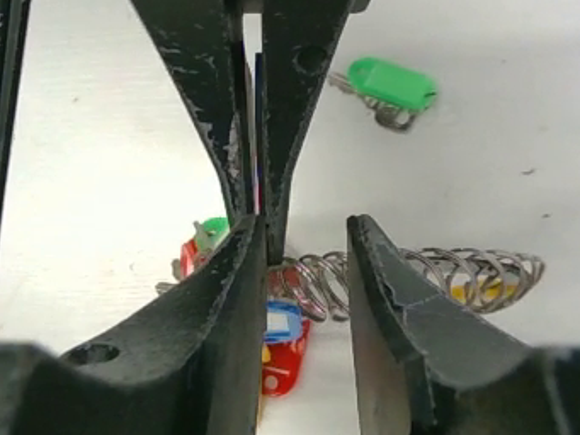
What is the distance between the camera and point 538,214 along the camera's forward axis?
1.056ft

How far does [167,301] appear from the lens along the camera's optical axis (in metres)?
0.096

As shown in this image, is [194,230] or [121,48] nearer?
[194,230]

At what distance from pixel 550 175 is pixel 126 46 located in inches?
9.35

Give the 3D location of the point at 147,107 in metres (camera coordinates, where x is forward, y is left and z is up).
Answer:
(0.355, 0.076, 0.059)

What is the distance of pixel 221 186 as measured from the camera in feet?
0.587

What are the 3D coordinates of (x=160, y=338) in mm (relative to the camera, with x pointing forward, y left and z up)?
(82, 15, -14)

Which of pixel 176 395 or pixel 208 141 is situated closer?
pixel 176 395

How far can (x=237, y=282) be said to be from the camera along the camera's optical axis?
103 millimetres

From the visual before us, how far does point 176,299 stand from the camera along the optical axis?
0.316ft

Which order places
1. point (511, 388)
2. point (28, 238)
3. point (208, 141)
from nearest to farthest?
1. point (511, 388)
2. point (208, 141)
3. point (28, 238)

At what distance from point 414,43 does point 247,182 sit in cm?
21.3

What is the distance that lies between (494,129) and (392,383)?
0.946ft

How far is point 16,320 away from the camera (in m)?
0.327

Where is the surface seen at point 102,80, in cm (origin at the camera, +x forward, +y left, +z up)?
(36.2, 10.2, 7.5)

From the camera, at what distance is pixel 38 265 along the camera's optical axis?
0.334 m

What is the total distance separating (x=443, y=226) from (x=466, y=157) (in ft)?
0.129

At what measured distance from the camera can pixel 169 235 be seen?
0.333m

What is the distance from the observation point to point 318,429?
11.91 inches

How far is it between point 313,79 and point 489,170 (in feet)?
0.664

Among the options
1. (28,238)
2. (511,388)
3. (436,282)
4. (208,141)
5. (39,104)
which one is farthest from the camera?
(39,104)

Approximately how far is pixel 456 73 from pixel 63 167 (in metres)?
0.213

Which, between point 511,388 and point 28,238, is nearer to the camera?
point 511,388
